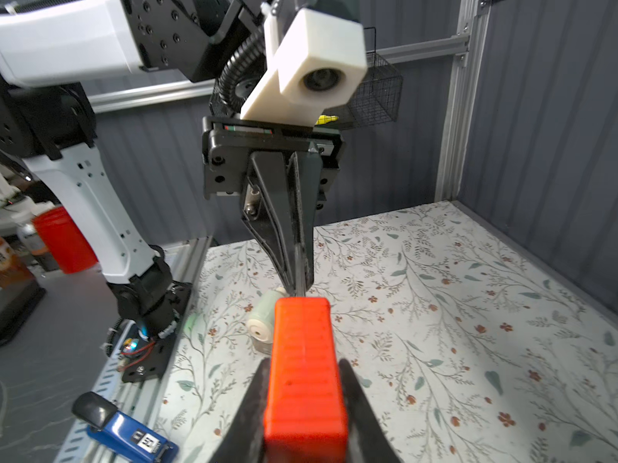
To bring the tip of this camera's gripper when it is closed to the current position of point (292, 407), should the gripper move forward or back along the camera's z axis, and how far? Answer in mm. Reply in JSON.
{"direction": "back", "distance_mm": 30}

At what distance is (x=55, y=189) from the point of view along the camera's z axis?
1.128 feet

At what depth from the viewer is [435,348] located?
41.4cm

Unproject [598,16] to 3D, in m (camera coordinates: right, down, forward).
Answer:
(0.437, -0.304, 0.388)

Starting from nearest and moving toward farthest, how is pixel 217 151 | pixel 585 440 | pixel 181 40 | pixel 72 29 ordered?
pixel 217 151
pixel 181 40
pixel 72 29
pixel 585 440

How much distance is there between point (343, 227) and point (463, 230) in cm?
29.6

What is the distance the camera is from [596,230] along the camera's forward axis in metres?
0.45

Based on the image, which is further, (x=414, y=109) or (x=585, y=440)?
(x=414, y=109)

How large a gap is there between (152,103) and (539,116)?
2.650 ft

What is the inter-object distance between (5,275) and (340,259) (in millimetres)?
821

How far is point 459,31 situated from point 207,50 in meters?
0.67

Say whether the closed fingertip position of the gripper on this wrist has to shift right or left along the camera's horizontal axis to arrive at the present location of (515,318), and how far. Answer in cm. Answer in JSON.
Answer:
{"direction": "right", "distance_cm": 34.4}

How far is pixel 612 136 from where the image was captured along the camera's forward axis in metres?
0.40

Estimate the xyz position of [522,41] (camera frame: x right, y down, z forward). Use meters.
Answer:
(0.422, -0.352, 0.507)

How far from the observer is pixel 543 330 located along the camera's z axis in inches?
16.26

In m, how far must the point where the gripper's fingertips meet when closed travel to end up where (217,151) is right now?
0.12

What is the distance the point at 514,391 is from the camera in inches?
13.87

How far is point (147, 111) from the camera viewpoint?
1.975 feet

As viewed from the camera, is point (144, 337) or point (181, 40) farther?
point (144, 337)

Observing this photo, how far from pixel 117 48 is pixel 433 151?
750mm

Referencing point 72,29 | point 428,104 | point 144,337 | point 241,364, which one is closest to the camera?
point 72,29

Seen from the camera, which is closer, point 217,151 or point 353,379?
point 353,379

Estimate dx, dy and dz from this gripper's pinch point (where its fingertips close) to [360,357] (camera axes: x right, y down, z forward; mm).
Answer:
(83, 139, 322)

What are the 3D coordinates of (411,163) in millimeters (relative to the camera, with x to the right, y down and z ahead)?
(300, -188, 756)

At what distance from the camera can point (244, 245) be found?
0.71 metres

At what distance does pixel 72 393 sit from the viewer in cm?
43.1

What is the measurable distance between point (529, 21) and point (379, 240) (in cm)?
49.3
